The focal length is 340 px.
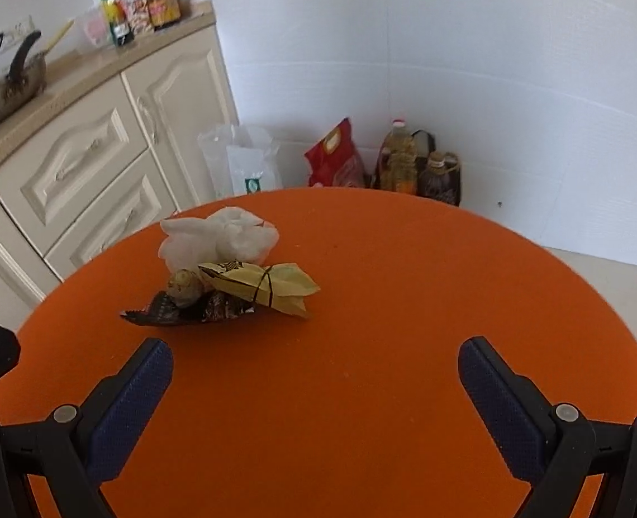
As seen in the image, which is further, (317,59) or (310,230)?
(317,59)

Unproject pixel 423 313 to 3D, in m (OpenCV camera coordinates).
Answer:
(0.069, 0.037, 0.220)

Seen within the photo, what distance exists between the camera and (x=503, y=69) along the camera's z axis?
731 millimetres

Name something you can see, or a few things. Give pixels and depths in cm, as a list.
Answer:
- orange table (377, 432): 17.4 cm

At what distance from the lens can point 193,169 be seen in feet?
3.258

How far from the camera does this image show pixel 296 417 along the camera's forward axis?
0.605ft

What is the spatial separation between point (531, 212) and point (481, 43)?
60.8 cm

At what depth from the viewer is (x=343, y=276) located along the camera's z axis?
0.812 ft

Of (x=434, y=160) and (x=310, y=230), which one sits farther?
(x=434, y=160)

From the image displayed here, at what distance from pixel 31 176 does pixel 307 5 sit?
816mm

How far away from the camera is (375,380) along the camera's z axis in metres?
0.195

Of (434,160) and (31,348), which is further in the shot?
(434,160)

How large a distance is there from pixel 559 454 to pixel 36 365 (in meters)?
0.340

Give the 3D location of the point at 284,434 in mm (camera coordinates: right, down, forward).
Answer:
(-19, 100, 178)

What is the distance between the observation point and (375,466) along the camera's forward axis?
0.528 feet

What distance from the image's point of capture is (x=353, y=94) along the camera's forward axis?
95.2 centimetres

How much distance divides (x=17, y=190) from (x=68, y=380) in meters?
0.530

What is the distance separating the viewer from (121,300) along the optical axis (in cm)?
25.4
